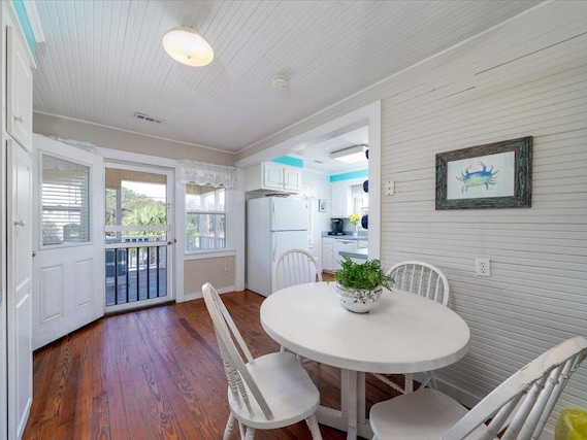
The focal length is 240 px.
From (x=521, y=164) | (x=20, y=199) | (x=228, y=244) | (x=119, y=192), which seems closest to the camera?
(x=20, y=199)

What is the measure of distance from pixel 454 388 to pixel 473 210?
126 cm

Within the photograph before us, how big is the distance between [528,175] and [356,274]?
3.90 ft

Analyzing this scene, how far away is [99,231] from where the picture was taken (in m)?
2.87

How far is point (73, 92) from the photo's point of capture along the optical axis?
86.5 inches

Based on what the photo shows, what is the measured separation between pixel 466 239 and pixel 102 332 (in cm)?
357

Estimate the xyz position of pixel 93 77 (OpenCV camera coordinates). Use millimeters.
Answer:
(-1722, -1220, 1988)

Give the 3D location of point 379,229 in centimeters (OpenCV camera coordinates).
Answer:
(75, 8, 217)

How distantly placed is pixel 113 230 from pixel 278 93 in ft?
8.92

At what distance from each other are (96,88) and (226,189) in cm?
219

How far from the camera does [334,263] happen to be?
5.70 meters

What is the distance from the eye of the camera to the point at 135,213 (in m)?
3.27

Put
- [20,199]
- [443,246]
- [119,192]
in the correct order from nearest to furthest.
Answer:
[20,199] < [443,246] < [119,192]

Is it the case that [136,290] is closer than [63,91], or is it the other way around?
[63,91]

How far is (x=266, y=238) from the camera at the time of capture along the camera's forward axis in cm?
389

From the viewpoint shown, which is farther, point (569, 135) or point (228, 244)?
point (228, 244)

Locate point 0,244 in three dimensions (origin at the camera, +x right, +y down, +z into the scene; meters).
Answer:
(-1.30, 0.11, 1.01)

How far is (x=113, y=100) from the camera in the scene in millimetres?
2360

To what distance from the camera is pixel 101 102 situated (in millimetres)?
2399

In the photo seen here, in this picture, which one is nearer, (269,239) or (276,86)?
(276,86)

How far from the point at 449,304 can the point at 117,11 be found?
2.85 metres

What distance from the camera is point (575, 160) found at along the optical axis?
4.43 feet

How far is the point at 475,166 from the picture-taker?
1.66 meters
